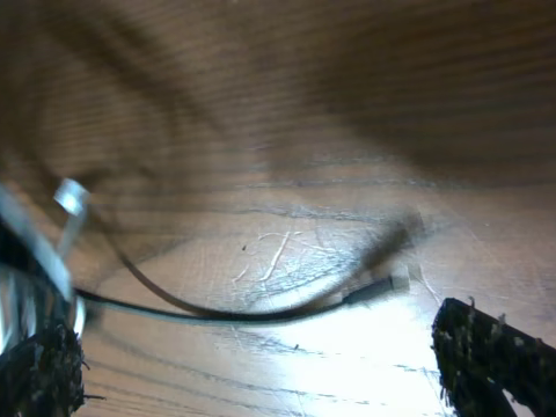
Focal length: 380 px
Question: depth of pixel (550, 159)
(in cm) Use a full sentence.
Answer: Looking through the camera, pixel (550, 159) is about 13.7 cm away.

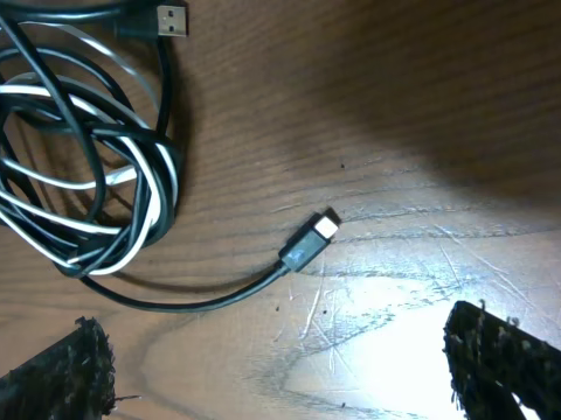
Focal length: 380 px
Question: depth of pixel (369, 58)
(in cm) Use a full sentence.
Answer: Looking through the camera, pixel (369, 58) is about 13.8 cm away.

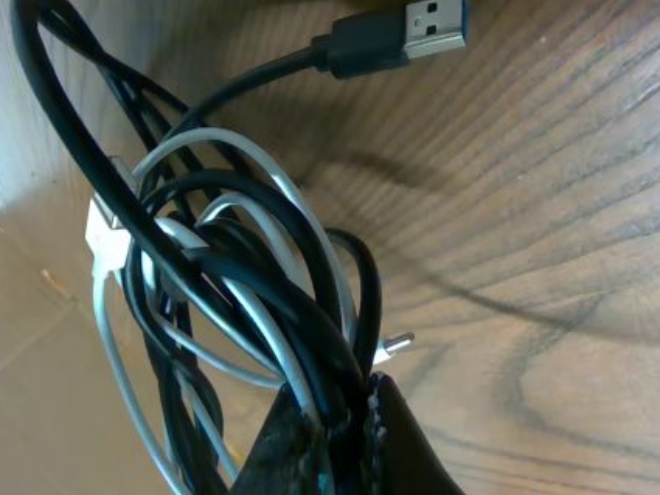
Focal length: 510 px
Question: depth of pixel (430, 22)
(in cm) Use a full sentence.
Answer: Looking through the camera, pixel (430, 22) is about 10.7 cm away.

